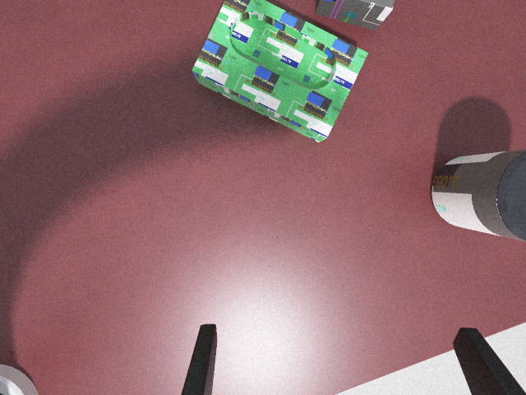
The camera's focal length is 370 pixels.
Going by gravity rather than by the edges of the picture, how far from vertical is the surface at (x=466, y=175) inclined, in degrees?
0°
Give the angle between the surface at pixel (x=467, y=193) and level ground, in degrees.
90°
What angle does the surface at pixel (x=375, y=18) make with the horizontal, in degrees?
90°
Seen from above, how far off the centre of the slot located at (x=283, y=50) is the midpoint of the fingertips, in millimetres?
170 mm
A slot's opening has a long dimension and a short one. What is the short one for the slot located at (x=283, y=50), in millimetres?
42 mm
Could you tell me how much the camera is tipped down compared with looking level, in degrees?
87°
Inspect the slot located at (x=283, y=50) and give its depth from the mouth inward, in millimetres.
15 mm
